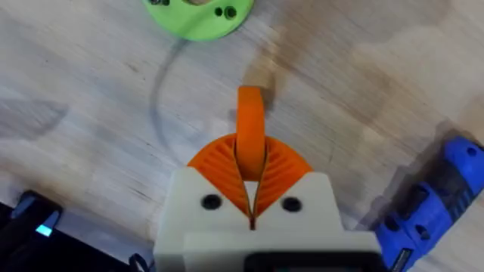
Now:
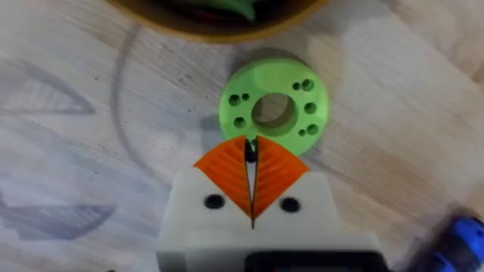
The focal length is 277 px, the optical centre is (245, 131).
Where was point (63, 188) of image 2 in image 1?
[18, 79]
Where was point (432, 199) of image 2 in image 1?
[418, 116]
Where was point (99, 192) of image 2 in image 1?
[52, 85]
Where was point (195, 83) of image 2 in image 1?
out of view
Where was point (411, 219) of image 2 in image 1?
[392, 141]
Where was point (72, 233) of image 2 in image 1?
[31, 133]
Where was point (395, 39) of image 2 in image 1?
out of view
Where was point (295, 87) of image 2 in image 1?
out of view
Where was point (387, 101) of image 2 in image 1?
out of view
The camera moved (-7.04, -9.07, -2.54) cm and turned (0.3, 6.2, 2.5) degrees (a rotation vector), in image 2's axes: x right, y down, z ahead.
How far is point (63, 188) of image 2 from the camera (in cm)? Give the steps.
Match in image 1: (18, 79)
Lens distortion: small
Without the rotation = (18, 79) rotated by (-0.3, -6.2, -2.5) degrees = (-39, 87)
Shift in x = -39 - 63 = -102 px
Pixels from centre = -39 - 245 = -284 px
Depth = (focal length * move right - pixels from centre * move ahead) / shift = (277 * (-7.04) - (-284) * (-2.54)) / (-102) = (-1950.08 - 721.36) / (-102) = -2671.44 / (-102) = 26.2 cm
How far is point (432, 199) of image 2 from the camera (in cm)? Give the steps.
Match in image 1: (418, 116)
Lens distortion: small
Without the rotation = (418, 116) rotated by (-0.3, -6.2, -2.5) degrees = (378, 112)
Shift in y = 112 - 199 = -87 px
Pixels from centre = 112 - 131 = -19 px
Depth = (focal length * move down - pixels from centre * move ahead) / shift = (277 * (-9.07) - (-19) * (-2.54)) / (-87) = (-2512.39 - 48.26) / (-87) = -2560.65 / (-87) = 29.4 cm
